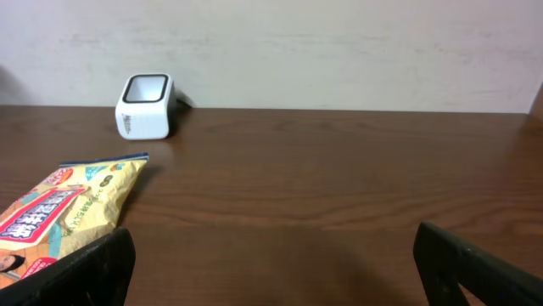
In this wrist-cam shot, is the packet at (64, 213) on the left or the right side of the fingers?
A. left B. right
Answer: A.
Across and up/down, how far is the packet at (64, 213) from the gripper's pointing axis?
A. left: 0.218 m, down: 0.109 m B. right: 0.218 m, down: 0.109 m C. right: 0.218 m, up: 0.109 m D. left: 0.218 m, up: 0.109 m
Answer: A.
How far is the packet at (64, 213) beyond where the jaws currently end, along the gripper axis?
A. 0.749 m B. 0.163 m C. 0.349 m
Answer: B.
